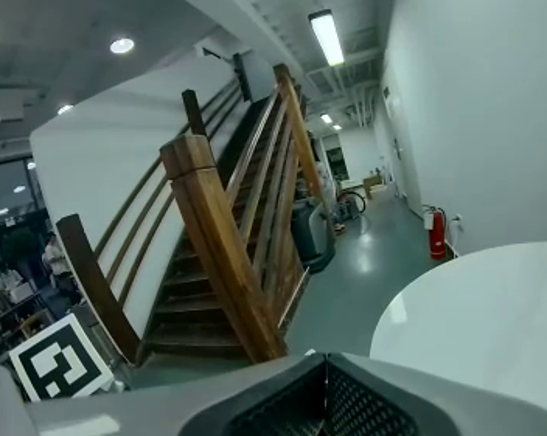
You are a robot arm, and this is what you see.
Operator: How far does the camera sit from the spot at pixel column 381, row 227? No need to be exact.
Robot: around 112 inches
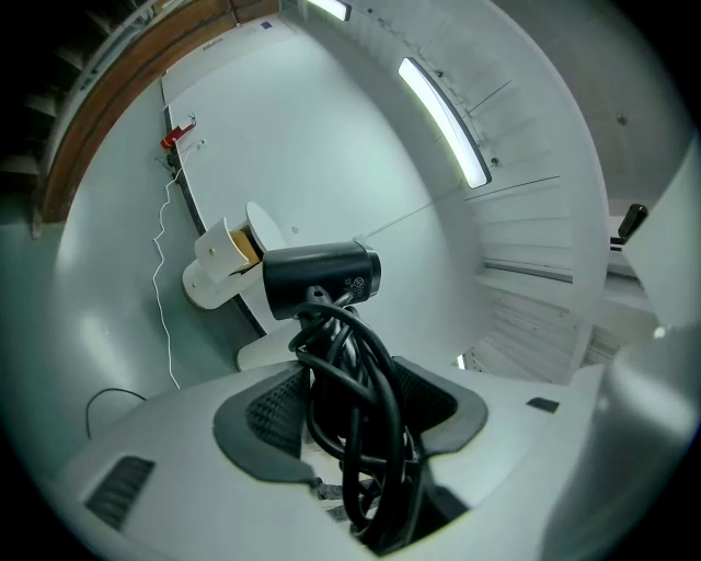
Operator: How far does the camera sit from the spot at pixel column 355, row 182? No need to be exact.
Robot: around 53 inches
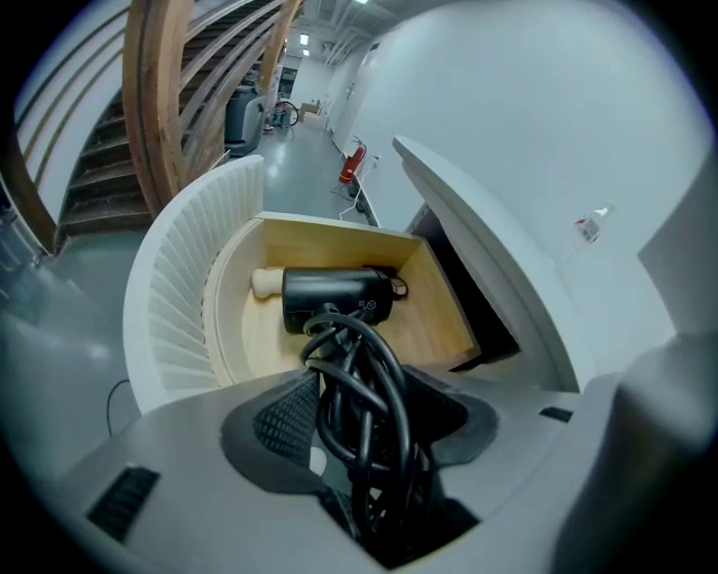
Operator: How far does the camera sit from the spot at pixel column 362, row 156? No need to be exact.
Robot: around 56 inches
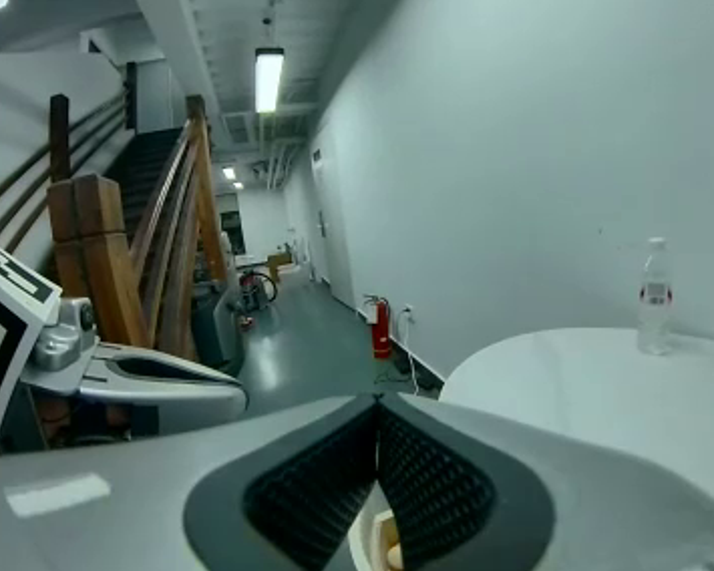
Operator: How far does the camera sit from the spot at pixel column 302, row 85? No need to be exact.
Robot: around 110 inches
